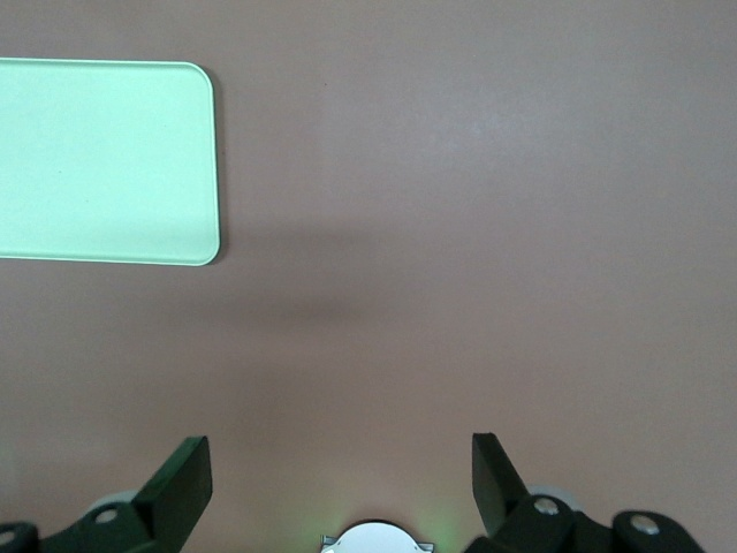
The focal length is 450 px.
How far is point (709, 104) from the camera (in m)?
0.549
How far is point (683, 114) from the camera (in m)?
0.554
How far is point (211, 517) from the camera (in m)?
0.735
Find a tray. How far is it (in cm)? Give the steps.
Pixel: (108, 172)
Edges: (109, 61), (109, 260)
Size in pixels = 260 − 61 = 199 px
Physical size ≈ 26.7 cm
Depth = focal length × physical size / size in pixels = 450 × 26.7 / 199 = 60.4 cm
